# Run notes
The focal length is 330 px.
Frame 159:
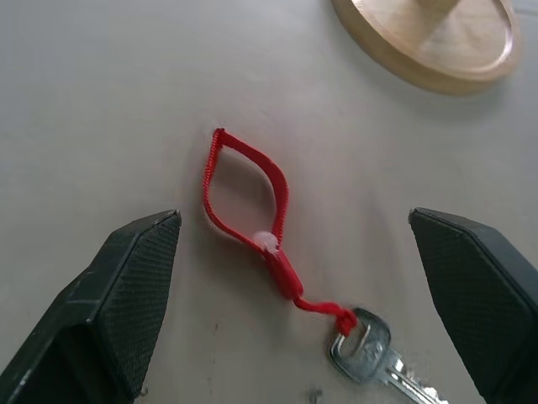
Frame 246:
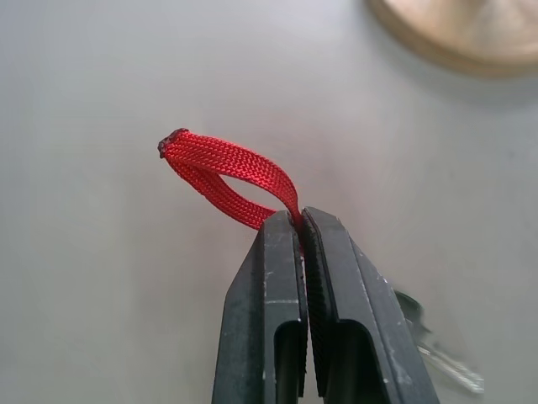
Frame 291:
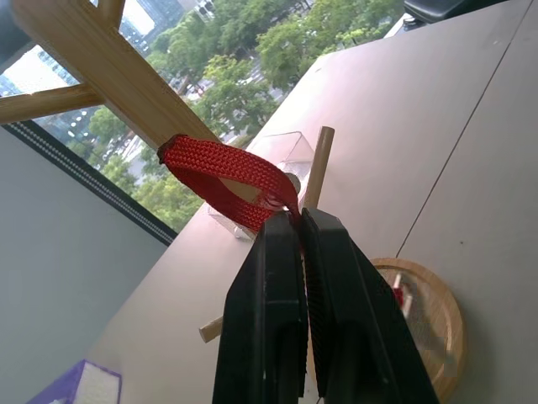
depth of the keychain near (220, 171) About 0.09 metres.
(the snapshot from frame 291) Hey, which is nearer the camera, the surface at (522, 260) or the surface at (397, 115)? The surface at (522, 260).
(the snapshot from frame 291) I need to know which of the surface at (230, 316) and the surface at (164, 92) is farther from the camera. The surface at (164, 92).
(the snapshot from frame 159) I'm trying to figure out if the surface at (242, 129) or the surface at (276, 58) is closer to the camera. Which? The surface at (242, 129).
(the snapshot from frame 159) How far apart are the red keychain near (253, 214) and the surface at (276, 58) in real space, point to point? About 0.09 metres.
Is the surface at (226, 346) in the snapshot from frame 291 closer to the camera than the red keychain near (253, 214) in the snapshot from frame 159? Yep.
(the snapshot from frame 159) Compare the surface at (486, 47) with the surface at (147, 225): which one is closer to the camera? The surface at (147, 225).
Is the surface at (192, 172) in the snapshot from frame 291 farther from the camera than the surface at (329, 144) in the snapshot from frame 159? Nope.
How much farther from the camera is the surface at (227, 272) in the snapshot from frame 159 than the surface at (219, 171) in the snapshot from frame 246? 0.03 metres.
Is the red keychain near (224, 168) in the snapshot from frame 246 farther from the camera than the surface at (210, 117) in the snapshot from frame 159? Nope.
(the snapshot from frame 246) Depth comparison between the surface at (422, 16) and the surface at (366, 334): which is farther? The surface at (422, 16).
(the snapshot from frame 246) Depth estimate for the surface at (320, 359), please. About 0.07 metres.
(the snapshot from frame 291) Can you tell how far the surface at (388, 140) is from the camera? About 0.43 metres.
